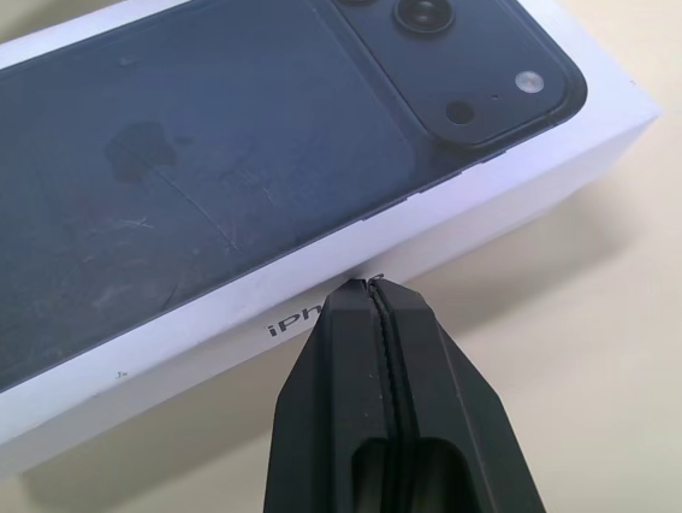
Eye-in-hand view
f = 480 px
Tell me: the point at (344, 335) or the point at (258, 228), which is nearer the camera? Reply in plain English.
The point at (344, 335).
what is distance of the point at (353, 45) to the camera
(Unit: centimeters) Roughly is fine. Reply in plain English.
Looks like 11 cm.
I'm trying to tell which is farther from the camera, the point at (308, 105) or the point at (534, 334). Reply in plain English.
Farther: the point at (534, 334)
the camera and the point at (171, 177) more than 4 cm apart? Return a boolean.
True
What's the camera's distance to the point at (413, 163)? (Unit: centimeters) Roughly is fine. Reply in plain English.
10 cm or so.
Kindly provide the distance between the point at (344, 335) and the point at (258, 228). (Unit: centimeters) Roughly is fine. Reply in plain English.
Just about 3 cm.
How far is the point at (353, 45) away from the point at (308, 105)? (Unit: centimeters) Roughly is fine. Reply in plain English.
It comes to 2 cm.
